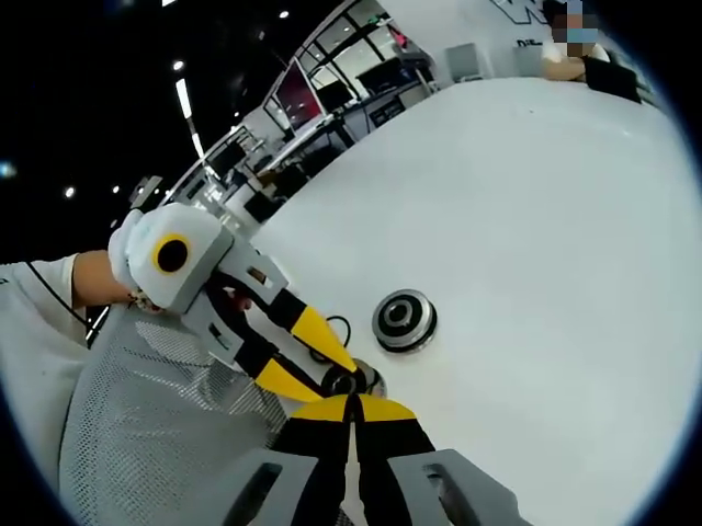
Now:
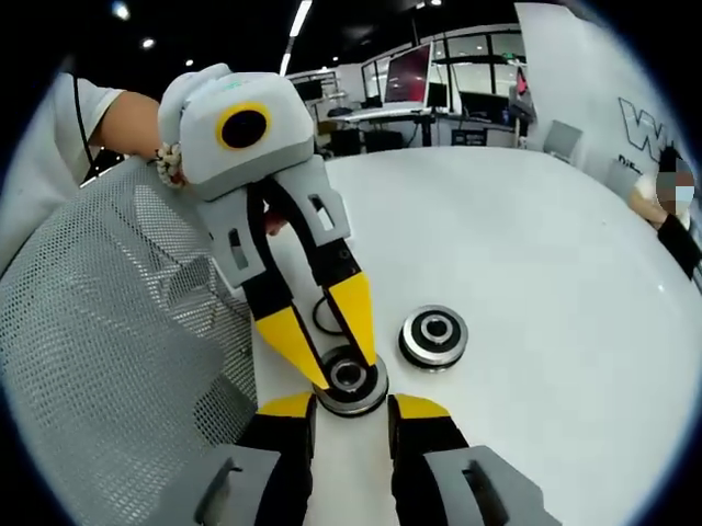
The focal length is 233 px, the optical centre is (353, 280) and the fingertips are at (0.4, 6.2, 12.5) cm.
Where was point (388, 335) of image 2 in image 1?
[369, 337]
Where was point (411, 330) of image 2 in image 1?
[379, 325]
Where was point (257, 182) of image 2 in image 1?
[208, 280]
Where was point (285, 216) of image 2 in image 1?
[244, 291]
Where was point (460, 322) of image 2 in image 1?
[417, 297]
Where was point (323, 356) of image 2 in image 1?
[321, 382]
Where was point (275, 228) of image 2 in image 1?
[246, 302]
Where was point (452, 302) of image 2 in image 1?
[406, 283]
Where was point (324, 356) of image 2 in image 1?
[322, 382]
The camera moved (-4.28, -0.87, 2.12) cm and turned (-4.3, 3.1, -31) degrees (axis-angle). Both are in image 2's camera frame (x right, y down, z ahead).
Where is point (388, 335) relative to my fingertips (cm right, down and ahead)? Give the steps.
Match in image 1: (369, 337)
Lens distortion: small
With the camera's turn undone = (369, 337) rotated by (4.3, -3.1, 31) degrees = (330, 316)
Shift in x = 330 - 388 = -58 px
Pixels from centre = 330 - 353 = -23 px
Depth = (focal length * move right - pixels from centre * move ahead) / shift = (233 * (-4.28) - (-23) * 2.12) / (-58) = (-997.24 - (-48.76)) / (-58) = -948.48 / (-58) = 16.4 cm
Right of the camera ~ 2.6 cm
Down from the camera ~ 4.0 cm
Offset = (right, down, depth) - fingertips = (2.6, 4.0, 16.4) - (0.4, 6.2, 12.5) = (2.2, -2.2, 3.9) cm
If I closed now, would that point be between the fingertips? no
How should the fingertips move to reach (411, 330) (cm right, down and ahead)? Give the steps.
Match in image 1: (379, 325)
Lens distortion: small
With the camera's turn undone = (379, 325) rotated by (4.3, -3.1, 31) degrees = (345, 311)
Shift in x = 345 - 411 = -66 px
Pixels from centre = 345 - 353 = -8 px
Depth = (focal length * move right - pixels from centre * move ahead) / shift = (233 * (-4.28) - (-8) * 2.12) / (-66) = (-997.24 - (-16.96)) / (-66) = -980.28 / (-66) = 14.9 cm
Right of the camera ~ 3.9 cm
Down from the camera ~ 3.3 cm
Offset = (right, down, depth) - fingertips = (3.9, 3.3, 14.9) - (0.4, 6.2, 12.5) = (3.5, -2.9, 2.4) cm
If I closed now, would that point be between the fingertips? no
